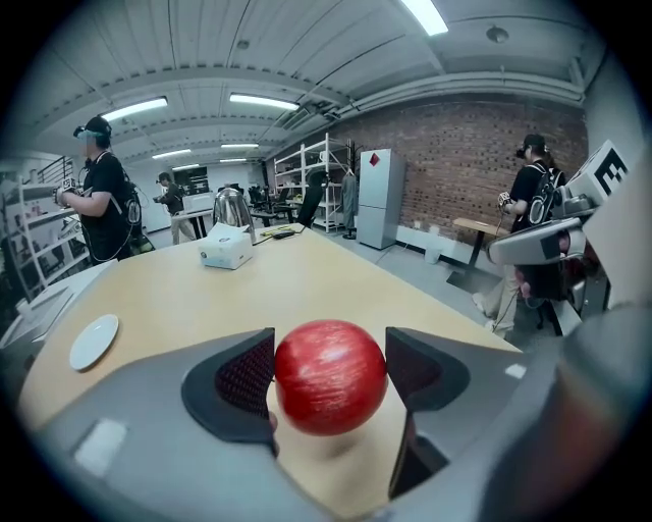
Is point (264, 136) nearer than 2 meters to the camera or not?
No

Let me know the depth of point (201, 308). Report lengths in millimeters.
Around 235 millimeters

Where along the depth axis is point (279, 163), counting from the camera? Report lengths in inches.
Around 176.3 inches

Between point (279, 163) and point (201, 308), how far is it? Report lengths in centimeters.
Around 549.1 centimeters

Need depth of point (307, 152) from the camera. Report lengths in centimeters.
Around 319.8 centimeters

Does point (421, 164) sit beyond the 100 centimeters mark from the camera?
Yes

